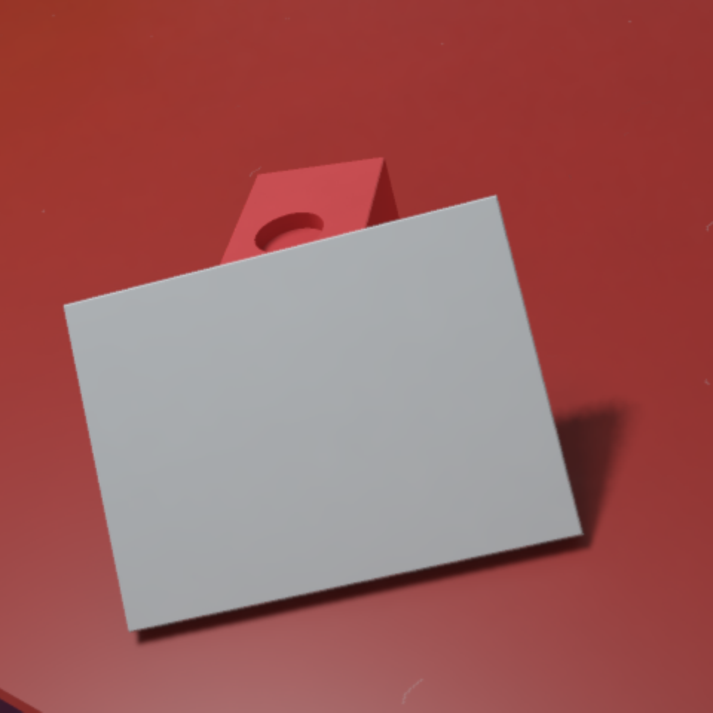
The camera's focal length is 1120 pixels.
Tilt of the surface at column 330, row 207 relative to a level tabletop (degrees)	0
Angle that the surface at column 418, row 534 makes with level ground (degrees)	46
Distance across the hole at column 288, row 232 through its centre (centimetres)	3
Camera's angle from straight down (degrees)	53
